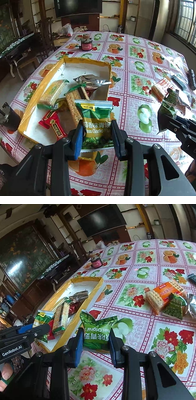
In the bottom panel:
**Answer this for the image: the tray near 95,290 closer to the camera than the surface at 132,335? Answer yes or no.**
no

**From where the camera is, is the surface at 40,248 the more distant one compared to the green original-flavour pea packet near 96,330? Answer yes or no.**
yes

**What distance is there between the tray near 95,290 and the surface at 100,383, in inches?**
9.7

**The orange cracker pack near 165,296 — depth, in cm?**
17.4

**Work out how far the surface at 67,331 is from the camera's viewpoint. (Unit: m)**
0.211

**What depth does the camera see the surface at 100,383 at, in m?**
0.122

